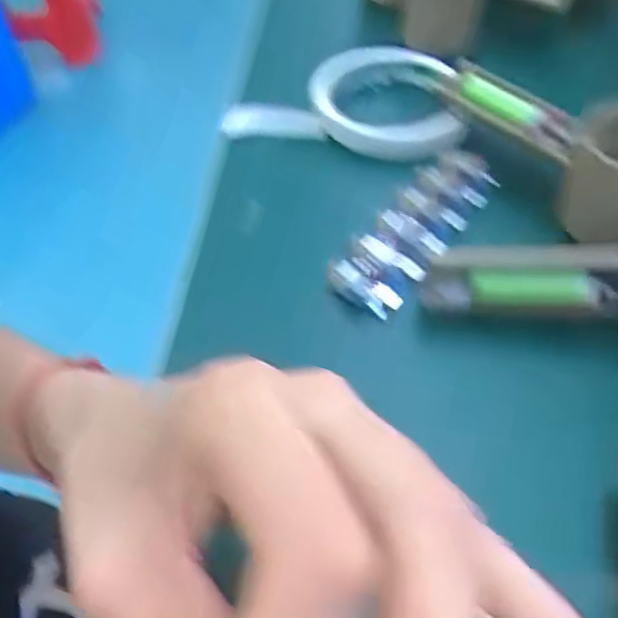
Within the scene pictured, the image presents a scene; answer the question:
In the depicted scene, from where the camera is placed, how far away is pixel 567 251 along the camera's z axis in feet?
0.850

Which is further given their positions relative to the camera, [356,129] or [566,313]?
[356,129]

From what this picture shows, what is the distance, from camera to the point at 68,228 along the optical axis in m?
1.530

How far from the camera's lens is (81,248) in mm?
1554

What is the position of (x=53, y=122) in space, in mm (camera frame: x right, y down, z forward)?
(-602, -440, 1422)

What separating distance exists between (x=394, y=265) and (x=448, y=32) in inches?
10.10

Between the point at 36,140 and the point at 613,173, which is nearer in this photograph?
the point at 613,173

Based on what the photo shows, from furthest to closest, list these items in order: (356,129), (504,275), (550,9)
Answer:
(550,9)
(356,129)
(504,275)

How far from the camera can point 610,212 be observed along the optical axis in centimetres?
28.5

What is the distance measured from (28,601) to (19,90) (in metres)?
1.375

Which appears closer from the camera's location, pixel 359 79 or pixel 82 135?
pixel 359 79

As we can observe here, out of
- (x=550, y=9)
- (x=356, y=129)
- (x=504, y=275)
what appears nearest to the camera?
(x=504, y=275)

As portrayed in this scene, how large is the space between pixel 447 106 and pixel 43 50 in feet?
4.405

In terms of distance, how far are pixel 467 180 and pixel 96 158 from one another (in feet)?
4.340

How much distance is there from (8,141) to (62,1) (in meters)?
0.348

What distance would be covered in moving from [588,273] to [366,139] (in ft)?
0.501

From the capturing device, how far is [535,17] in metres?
0.417

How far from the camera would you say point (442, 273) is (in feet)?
0.901

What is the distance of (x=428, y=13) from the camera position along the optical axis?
0.428m

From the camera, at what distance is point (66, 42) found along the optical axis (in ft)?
4.677

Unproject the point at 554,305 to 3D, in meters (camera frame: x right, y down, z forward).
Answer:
(0.111, -0.002, 0.273)

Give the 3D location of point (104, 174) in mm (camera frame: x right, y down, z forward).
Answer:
(-502, -328, 1476)

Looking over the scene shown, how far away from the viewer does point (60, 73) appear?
1431mm
